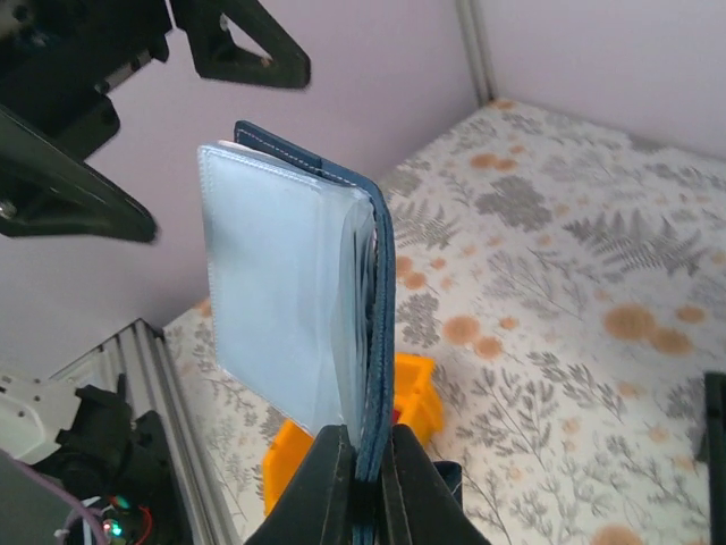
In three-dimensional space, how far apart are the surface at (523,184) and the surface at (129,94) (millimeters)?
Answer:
546
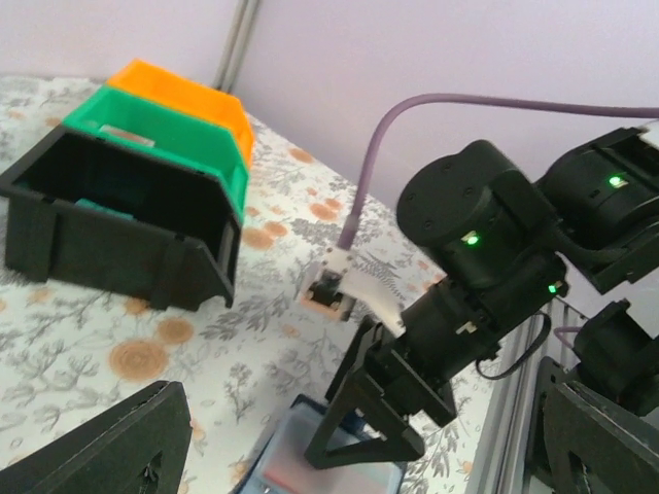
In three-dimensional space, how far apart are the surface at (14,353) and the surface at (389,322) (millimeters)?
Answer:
251
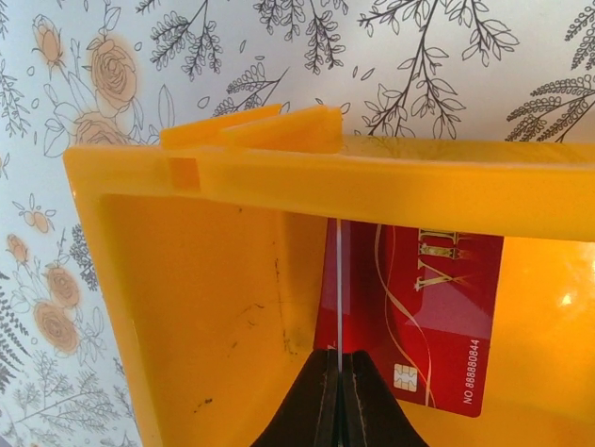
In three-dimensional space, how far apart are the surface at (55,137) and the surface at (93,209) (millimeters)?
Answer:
149
